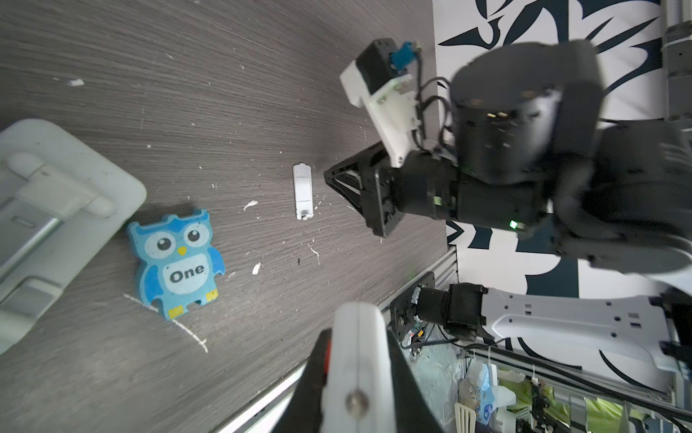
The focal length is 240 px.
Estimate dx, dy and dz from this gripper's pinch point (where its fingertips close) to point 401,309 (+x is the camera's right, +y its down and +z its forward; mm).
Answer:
(89, 129, 362)

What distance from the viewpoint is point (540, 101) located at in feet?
0.370

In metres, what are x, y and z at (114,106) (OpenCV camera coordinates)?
(-0.166, -0.065, 0.167)

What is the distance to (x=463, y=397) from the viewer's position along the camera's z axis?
0.728 metres

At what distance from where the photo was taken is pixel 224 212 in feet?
0.723

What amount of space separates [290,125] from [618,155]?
278 mm

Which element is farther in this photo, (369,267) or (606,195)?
(369,267)

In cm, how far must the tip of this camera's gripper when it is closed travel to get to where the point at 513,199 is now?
14.5

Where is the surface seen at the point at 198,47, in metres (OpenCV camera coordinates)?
(-0.135, -0.128, 0.208)

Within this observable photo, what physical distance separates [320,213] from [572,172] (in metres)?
0.246

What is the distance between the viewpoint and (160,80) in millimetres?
187

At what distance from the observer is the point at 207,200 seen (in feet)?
0.687

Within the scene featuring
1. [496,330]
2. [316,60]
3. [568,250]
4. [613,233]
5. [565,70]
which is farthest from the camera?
[496,330]

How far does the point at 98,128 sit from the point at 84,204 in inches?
2.12

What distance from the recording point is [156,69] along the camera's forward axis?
18.5cm

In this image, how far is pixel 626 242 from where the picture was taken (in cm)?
13.5

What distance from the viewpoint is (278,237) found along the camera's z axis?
0.264 m

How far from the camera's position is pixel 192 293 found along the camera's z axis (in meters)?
0.184

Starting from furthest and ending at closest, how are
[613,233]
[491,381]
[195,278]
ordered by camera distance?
[491,381], [195,278], [613,233]

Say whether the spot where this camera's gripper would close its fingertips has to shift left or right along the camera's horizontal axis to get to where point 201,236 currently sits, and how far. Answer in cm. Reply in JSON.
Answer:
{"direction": "left", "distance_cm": 12.0}

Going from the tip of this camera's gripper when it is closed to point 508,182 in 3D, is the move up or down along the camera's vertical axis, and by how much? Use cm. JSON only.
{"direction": "up", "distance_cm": 6.5}

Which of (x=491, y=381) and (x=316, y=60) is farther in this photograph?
(x=491, y=381)

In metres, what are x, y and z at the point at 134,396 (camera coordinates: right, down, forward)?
(-0.155, 0.125, 0.171)

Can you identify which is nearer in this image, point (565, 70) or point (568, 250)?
point (565, 70)

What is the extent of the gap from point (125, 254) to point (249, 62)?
0.191m

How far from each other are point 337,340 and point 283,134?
0.249 meters

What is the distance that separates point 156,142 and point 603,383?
37.75 inches
